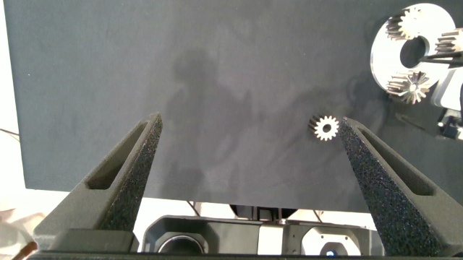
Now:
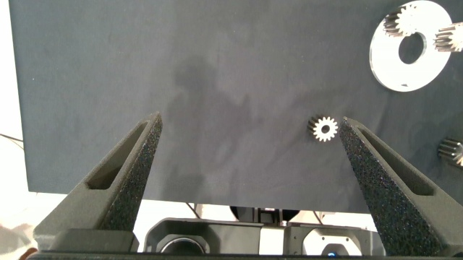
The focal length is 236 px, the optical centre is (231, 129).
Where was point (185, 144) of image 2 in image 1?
[184, 141]
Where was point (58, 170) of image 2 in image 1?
[56, 167]
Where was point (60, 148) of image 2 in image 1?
[57, 145]
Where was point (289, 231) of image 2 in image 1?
[288, 229]
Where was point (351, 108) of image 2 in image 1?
[353, 107]
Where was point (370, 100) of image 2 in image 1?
[373, 99]
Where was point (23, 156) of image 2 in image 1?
[20, 153]
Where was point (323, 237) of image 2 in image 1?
[322, 236]
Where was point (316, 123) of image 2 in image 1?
[317, 122]
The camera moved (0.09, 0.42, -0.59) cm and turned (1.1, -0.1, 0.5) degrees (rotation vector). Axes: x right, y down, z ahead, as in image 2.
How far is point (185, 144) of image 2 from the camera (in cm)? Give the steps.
Same point in image 1: (184, 141)
Lens distortion: small
Without the rotation = (184, 141) rotated by (-1.1, 0.1, -0.5) degrees = (184, 146)
Parallax in y = 146 - 144 = 2 px, too small to triangulate
Estimated depth ≈ 38.9 cm
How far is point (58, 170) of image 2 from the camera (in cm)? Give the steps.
Same point in image 1: (56, 167)
Lens distortion: small
Without the rotation = (56, 167) rotated by (-1.1, 0.1, -0.5) degrees = (56, 173)
Parallax in y = 173 - 170 = 3 px, too small to triangulate
Estimated depth ≈ 37.7 cm
